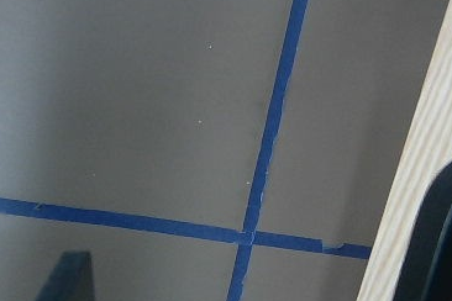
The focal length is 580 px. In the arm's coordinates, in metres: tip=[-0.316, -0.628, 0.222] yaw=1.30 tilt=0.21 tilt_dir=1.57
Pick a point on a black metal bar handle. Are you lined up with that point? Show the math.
Black metal bar handle: pixel (424, 291)
Spot straight below the gripper: (182, 139)
Gap right in the picture ≈ 0.029 m
Gap up in the picture ≈ 0.005 m (measured in the arm's xy plane; from this camera angle, the point appears below the landing spot)
Picture right, in the arm's axes = (cos(yaw), sin(yaw)) = (cos(1.30), sin(1.30)) = (0.267, 0.964)
Picture up, in the arm's axes = (-sin(yaw), cos(yaw)) = (-0.964, 0.267)
Move = gap right * picture right + gap up * picture up = 0.029 * (0.267, 0.964) + 0.005 * (-0.964, 0.267) = (0.003, 0.029) m
Goal = tip + move = (-0.316, -0.628) + (0.003, 0.029) = (-0.313, -0.599) m
Distance to move = sqrt(0.003^2 + 0.029^2) = 0.029 m
Lined up (within 0.02 m)? 0.029 >= 0.02, so no
